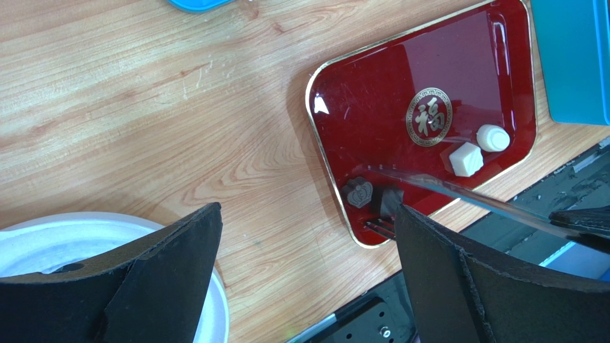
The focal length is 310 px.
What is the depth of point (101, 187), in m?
0.208
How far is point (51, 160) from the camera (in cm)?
19.4
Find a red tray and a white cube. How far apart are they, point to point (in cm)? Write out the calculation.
Red tray: at (456, 61), depth ≈ 28.9 cm
White cube: at (467, 156), depth ≈ 29.9 cm
Difference in the image plane ≈ 9.0 cm
Depth difference = 29.9 - 28.9 = 1.0 cm
Distance = √(difference in the image plane² + depth difference²) = √(9.0² + 1.0²) = 9.1 cm
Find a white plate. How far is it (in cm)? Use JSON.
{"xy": [58, 239], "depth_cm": 19.3}
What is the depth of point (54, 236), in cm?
19.0
